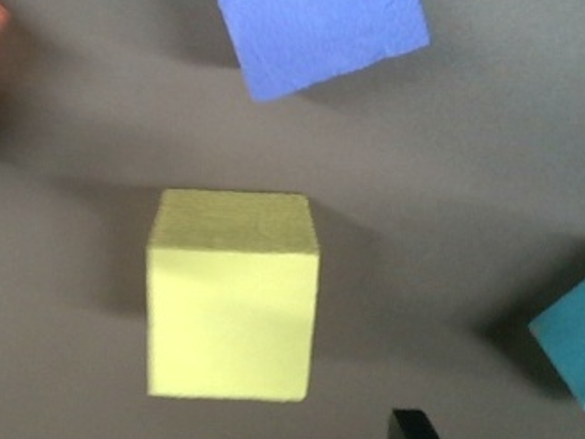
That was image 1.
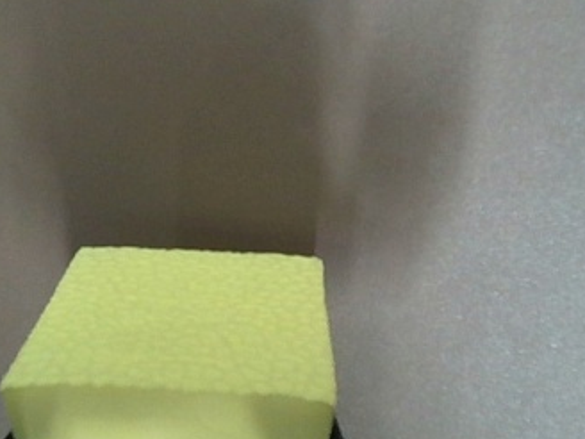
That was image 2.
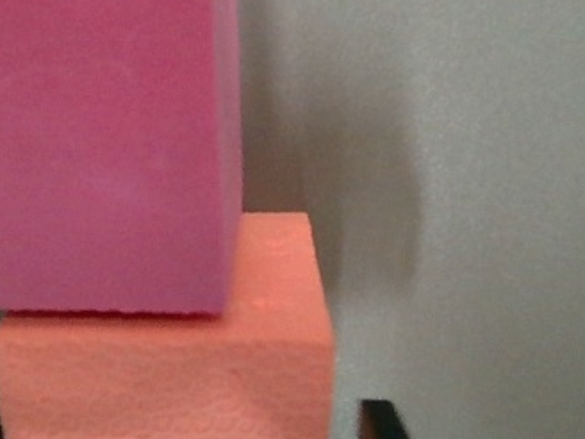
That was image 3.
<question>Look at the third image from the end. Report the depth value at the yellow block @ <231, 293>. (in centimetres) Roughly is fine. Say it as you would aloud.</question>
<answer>twenty-four centimetres</answer>
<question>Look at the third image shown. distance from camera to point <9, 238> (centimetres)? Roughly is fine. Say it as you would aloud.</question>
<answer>eleven centimetres</answer>
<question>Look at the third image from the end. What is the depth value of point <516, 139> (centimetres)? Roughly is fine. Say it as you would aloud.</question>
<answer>twenty-nine centimetres</answer>
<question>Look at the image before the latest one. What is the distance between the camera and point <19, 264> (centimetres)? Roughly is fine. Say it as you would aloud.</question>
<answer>nineteen centimetres</answer>
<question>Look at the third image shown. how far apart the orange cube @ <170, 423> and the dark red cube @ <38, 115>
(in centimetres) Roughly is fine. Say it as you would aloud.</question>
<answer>six centimetres</answer>
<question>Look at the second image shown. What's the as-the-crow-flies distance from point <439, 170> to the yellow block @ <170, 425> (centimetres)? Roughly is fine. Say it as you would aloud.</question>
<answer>nine centimetres</answer>
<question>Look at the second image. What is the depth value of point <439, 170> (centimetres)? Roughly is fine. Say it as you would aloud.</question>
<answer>seventeen centimetres</answer>
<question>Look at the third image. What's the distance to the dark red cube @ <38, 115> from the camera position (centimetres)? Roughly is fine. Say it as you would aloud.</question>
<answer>ten centimetres</answer>
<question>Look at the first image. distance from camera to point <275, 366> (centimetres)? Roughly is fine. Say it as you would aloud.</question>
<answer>twenty-six centimetres</answer>
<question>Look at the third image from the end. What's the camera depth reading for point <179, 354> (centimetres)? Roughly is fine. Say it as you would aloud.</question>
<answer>twenty-five centimetres</answer>
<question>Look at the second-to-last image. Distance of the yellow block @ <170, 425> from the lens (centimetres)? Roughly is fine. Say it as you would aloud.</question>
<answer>twelve centimetres</answer>
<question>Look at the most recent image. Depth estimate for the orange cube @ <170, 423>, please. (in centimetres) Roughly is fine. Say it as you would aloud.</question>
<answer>twelve centimetres</answer>
